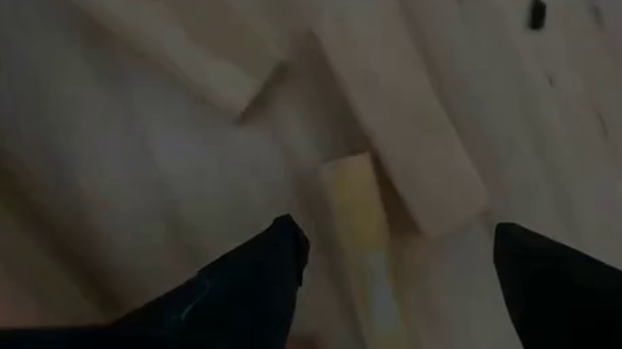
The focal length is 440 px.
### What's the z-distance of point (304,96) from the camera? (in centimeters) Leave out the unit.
14.5

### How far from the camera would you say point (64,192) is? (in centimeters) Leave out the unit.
14.7

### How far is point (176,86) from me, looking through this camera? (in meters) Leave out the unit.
0.143

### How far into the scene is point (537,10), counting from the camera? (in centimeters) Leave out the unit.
14.6

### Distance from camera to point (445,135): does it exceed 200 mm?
No

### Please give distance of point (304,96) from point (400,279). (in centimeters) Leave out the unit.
7.0

